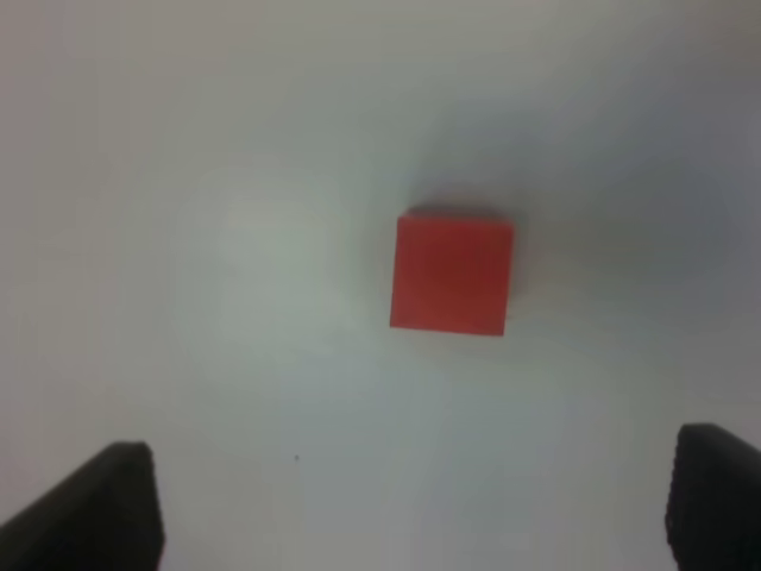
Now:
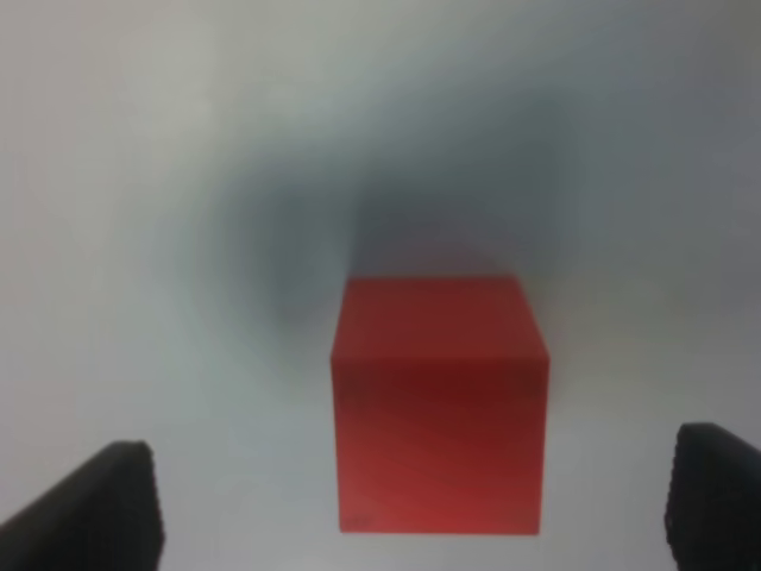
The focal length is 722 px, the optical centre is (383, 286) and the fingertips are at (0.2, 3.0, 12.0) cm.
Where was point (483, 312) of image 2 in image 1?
[477, 220]
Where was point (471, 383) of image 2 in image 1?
[467, 240]
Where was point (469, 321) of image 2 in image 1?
[468, 221]
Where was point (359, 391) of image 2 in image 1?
[410, 239]
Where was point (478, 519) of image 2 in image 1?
[467, 323]
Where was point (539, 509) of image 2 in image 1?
[503, 319]
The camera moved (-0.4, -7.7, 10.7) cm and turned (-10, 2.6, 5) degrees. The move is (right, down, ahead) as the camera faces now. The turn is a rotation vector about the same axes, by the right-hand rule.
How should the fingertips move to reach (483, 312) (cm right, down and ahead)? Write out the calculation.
Match in image 1: (477, 220)
Lens distortion: small
Corrected for the turn = (477, 220) rotated by (10, -2.6, -5) degrees = (434, 83)
Parallax in y = 83 - 312 = -229 px
Pixels from centre = 83 - 286 = -203 px
Depth = (focal length × move down - pixels from centre × move ahead) / parallax = (722 × (-7.7) - (-203) × 10.7) / (-229) = (-5559.4 - (-2172.1)) / (-229) = -3387.3 / (-229) = 14.8 cm
Right of the camera = (x - centre x) × depth / focal length = (483 - 383) × 14.8 / 722 = 2.0 cm
Down from the camera = (y - centre y) × depth / focal length = (312 - 286) × 14.8 / 722 = 0.5 cm
From the fingertips = (right, down, depth) - fingertips = (2.0, 0.5, 14.8) - (0.2, 3.0, 12.0) = (1.8, -2.5, 2.8) cm
Is that point where the fingertips would close? no
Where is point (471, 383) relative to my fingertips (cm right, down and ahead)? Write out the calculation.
Match in image 1: (467, 240)
Lens distortion: small
Corrected for the turn = (467, 240) rotated by (10, -2.6, -5) degrees = (426, 105)
Parallax in y = 105 - 383 = -278 px
Pixels from centre = 105 - 286 = -181 px
Depth = (focal length × move down - pixels from centre × move ahead) / parallax = (722 × (-7.7) - (-181) × 10.7) / (-278) = (-5559.4 - (-1936.7)) / (-278) = -3622.7 / (-278) = 13.0 cm
Right of the camera = (x - centre x) × depth / focal length = (471 - 383) × 13.0 / 722 = 1.6 cm
Down from the camera = (y - centre y) × depth / focal length = (383 - 286) × 13.0 / 722 = 1.7 cm
From the fingertips = (right, down, depth) - fingertips = (1.6, 1.7, 13.0) - (0.2, 3.0, 12.0) = (1.4, -1.3, 1.0) cm
Is that point where the fingertips would close? maybe
